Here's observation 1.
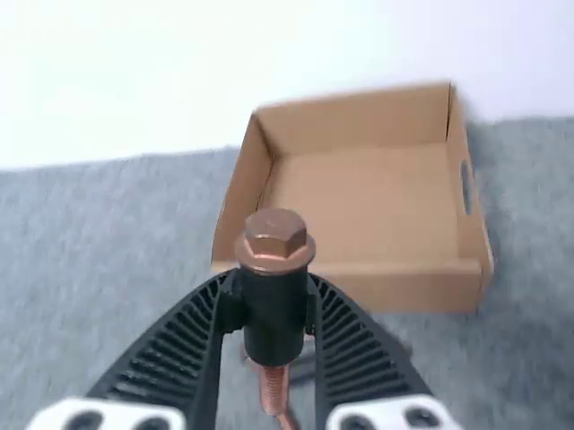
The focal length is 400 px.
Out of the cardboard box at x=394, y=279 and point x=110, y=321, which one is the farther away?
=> Point x=110, y=321.
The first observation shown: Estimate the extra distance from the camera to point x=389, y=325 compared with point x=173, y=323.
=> 21 cm.
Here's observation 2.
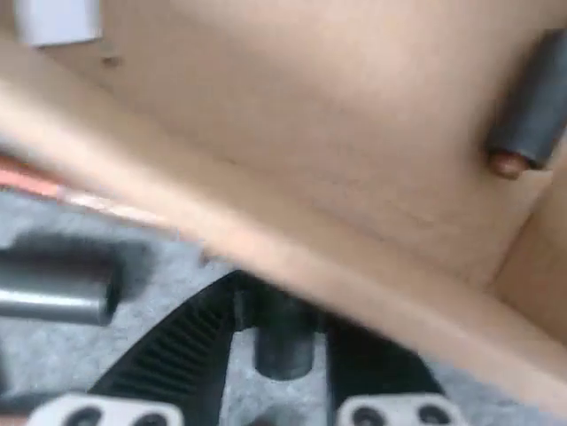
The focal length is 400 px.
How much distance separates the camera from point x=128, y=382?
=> 8 cm.
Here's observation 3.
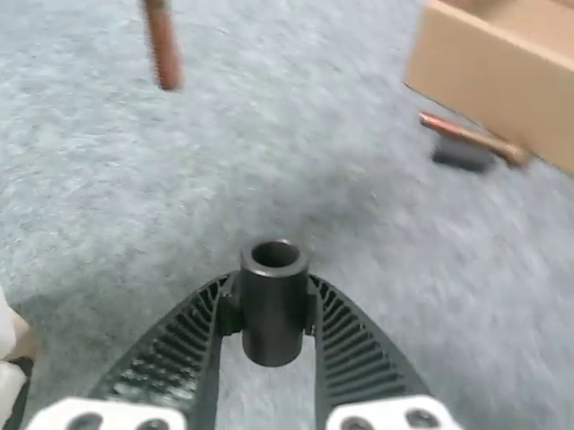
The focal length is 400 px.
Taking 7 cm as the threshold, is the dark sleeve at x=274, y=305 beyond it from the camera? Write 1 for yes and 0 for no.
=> 1
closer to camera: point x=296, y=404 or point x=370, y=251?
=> Point x=296, y=404.
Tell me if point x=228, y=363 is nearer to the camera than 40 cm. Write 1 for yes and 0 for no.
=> 1
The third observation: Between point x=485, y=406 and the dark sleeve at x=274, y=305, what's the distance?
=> 15 cm.
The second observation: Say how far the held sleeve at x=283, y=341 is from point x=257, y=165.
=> 5 cm.
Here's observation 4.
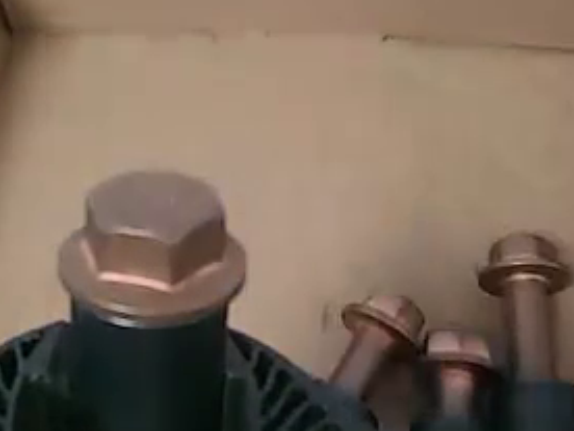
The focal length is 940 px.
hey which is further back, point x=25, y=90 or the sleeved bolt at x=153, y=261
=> Point x=25, y=90.
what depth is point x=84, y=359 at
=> 11 cm.
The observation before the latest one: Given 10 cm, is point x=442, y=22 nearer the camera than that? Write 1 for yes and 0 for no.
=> 0
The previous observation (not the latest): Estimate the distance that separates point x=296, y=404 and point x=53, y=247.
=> 17 cm.
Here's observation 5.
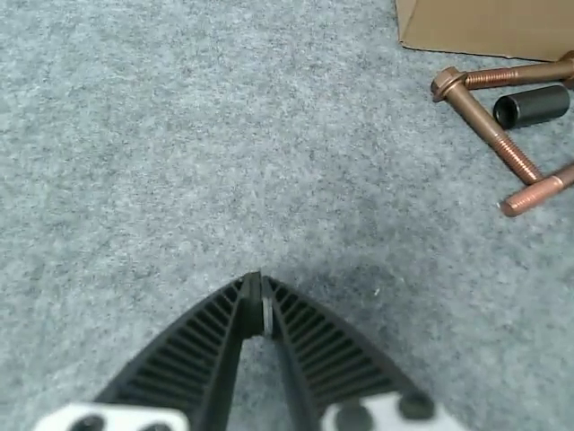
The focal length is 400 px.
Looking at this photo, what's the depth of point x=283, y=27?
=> 25 cm.
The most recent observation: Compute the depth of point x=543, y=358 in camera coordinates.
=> 17 cm.
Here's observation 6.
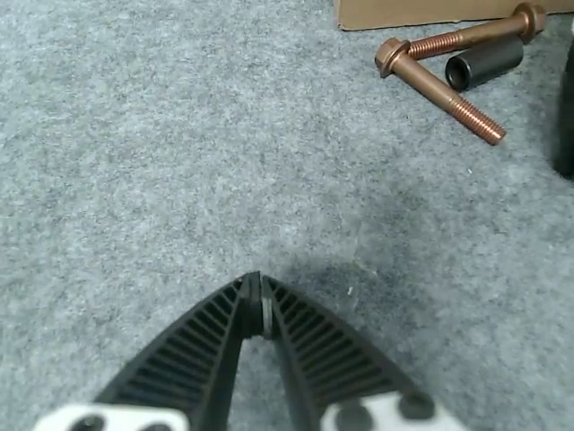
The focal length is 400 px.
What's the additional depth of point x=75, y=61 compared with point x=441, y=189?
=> 4 cm.
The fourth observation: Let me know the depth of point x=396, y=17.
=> 28 cm.
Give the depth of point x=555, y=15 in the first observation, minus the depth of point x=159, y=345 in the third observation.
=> 24 cm.
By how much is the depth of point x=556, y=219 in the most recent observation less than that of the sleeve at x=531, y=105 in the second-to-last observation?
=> 3 cm.
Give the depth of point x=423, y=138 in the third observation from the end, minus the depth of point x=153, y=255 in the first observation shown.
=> -14 cm.
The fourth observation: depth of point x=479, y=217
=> 26 cm.
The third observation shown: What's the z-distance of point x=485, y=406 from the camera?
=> 20 cm.
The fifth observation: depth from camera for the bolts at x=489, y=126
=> 21 cm.
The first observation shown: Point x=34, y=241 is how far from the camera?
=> 47 cm.
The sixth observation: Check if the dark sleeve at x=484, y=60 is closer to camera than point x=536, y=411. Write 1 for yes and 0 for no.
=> 0
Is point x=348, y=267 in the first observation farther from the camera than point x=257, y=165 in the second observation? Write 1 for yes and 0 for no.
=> 1
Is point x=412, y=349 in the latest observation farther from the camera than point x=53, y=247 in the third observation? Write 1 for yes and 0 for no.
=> 0
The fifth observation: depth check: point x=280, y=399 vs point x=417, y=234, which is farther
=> Point x=417, y=234.
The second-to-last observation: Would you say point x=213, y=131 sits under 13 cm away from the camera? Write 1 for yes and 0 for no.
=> 0
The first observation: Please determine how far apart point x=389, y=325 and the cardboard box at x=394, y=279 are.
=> 6 cm.
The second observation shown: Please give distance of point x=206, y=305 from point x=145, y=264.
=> 2 cm.
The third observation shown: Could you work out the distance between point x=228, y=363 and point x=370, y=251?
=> 10 cm.
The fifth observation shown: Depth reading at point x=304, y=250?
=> 18 cm.
